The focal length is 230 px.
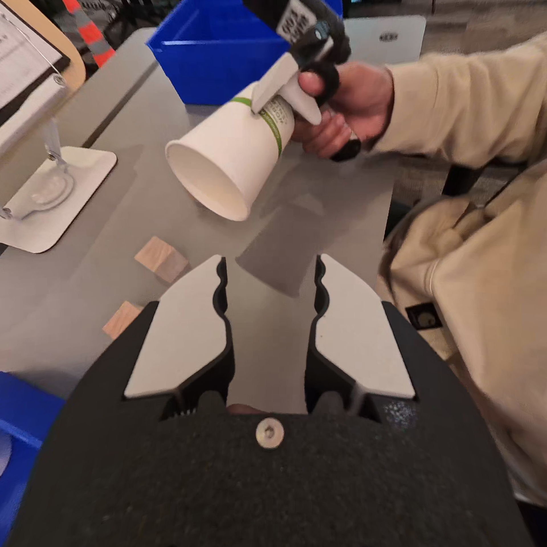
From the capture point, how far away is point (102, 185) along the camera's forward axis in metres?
0.415

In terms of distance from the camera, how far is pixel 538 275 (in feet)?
0.775

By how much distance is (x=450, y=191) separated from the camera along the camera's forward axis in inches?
18.32

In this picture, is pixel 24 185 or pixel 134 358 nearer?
pixel 134 358

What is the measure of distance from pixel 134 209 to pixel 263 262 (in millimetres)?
246

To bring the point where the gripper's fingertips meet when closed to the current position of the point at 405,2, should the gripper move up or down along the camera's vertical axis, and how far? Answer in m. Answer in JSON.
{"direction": "up", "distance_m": 2.203}

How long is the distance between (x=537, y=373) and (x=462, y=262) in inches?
5.01

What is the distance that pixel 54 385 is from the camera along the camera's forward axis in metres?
0.280

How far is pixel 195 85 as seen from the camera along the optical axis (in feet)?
1.403

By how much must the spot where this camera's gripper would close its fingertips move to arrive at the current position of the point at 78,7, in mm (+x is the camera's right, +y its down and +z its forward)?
(-1023, -1383, 1060)

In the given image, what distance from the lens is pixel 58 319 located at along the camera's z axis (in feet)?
1.037

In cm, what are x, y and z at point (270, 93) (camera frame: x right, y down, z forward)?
(-0.2, -14.7, 18.7)

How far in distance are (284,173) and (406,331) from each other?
334mm

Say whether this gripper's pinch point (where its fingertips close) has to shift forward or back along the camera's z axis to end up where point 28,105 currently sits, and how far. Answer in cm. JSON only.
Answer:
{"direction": "forward", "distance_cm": 14.5}

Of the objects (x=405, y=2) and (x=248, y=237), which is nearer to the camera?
(x=248, y=237)

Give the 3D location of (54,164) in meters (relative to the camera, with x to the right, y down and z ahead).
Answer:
(-0.427, -0.212, 0.447)

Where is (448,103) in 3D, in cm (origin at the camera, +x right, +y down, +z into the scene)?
(19.9, -19.3, 26.1)

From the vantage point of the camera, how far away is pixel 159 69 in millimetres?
552

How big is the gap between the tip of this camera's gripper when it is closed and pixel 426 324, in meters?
0.276

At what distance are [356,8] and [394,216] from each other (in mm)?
2626

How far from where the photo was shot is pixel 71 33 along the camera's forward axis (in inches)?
106.16

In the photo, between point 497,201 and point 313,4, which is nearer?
point 313,4

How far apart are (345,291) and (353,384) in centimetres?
4.1

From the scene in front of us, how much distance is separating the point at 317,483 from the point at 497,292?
1.047 ft

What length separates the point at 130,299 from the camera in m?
0.312

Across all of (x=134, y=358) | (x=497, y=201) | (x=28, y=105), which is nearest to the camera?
(x=134, y=358)

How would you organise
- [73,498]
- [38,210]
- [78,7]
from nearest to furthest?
[73,498] < [38,210] < [78,7]
